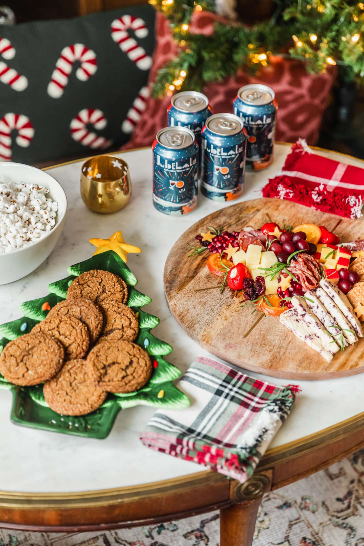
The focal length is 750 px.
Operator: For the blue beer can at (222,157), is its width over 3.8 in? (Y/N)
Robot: N
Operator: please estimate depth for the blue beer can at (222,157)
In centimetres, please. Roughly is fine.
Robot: It's about 106 cm away.
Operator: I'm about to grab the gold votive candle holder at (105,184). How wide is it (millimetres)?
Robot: Around 74 mm across.
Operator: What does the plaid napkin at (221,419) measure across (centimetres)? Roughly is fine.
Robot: Something like 18 cm.
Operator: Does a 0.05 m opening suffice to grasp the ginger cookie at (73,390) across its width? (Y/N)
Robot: N
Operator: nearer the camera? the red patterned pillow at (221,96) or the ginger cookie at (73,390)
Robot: The nearer one is the ginger cookie.
